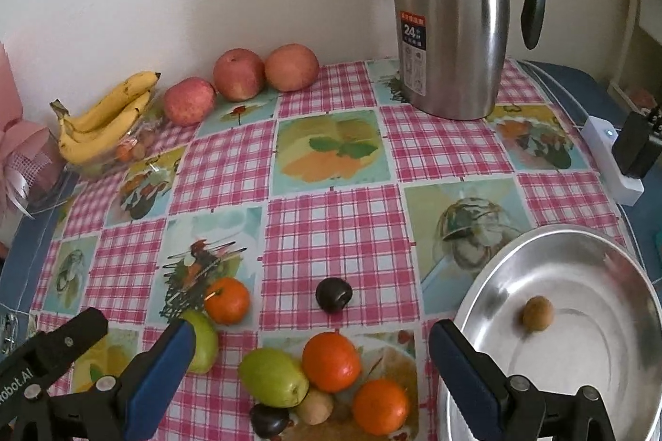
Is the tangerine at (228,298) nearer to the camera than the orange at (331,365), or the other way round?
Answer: It's the orange.
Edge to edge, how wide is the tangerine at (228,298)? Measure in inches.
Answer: 1.4 inches, roughly.
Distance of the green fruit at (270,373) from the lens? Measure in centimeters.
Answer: The depth is 16.8 centimeters.
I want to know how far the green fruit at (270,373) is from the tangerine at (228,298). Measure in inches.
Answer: I'd say 2.7 inches.
